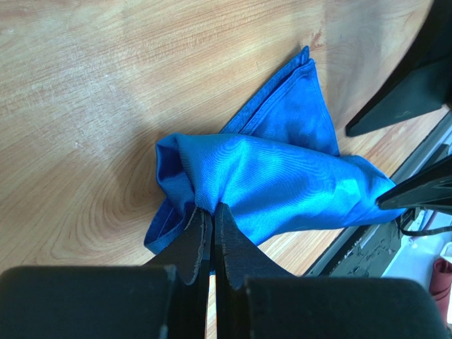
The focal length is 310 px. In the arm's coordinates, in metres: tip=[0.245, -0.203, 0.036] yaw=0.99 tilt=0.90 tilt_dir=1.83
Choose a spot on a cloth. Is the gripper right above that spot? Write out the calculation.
Cloth: at (270, 180)
Spot straight below the gripper: (178, 195)
Offset right in the image ~ 0.041 m
Offset up in the image ~ 0.008 m
Image right, in the arm's axes = (cos(yaw), sin(yaw)) = (cos(0.99), sin(0.99)) = (0.549, 0.836)
Image up, in the arm's axes = (-sin(yaw), cos(yaw)) = (-0.836, 0.549)
Move = offset right * image right + offset up * image up = 0.041 * (0.549, 0.836) + 0.008 * (-0.836, 0.549) = (0.016, 0.039) m
Target = tip + move = (0.245, -0.203) + (0.016, 0.039) = (0.261, -0.164) m
Length of the move = sqrt(0.016**2 + 0.039**2) = 0.042 m
Lined up (within 0.02 m)? 0.042 >= 0.02, so no
